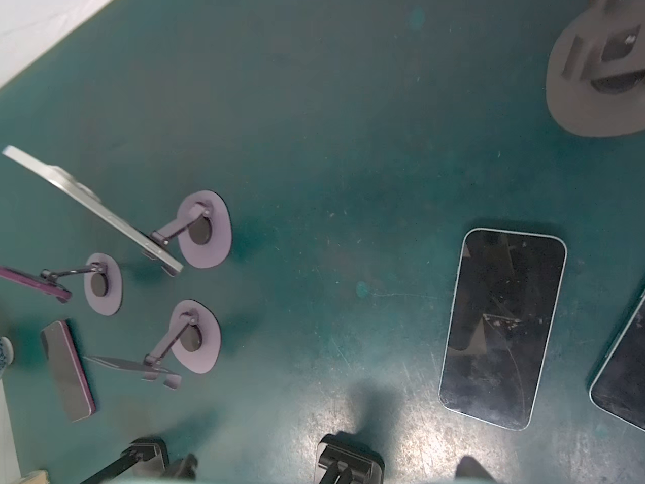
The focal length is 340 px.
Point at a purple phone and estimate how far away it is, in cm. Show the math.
Pixel: (55, 336)
Edge pixels: (50, 323), (83, 418)
Size in the image = sqrt((83 - 50)^2 + (418 - 323)^2) = 101 px
True size: about 15.4 cm
Distance = focal length * true size / size in the image = 340 * 15.4 / 101 = 51.8 cm
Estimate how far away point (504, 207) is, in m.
0.274
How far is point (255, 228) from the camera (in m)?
0.381
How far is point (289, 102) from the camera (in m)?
0.350
